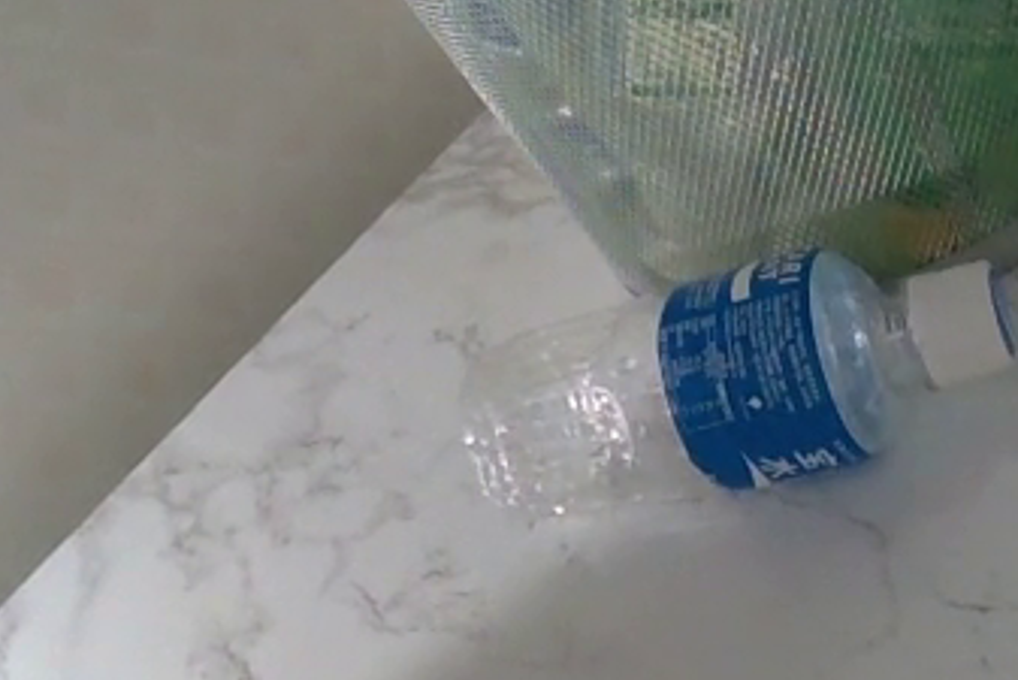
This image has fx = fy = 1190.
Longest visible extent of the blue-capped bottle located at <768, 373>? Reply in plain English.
The longest measurement of the blue-capped bottle located at <768, 373> is around 15.9 centimetres.
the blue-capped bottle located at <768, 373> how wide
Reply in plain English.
The span of the blue-capped bottle located at <768, 373> from edge to edge is 5.9 centimetres.
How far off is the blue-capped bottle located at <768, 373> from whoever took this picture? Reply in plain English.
The scene depth at the blue-capped bottle located at <768, 373> is 32.0 centimetres.
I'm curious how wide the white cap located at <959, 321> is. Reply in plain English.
The physical width of the white cap located at <959, 321> comes out to 2.2 centimetres.
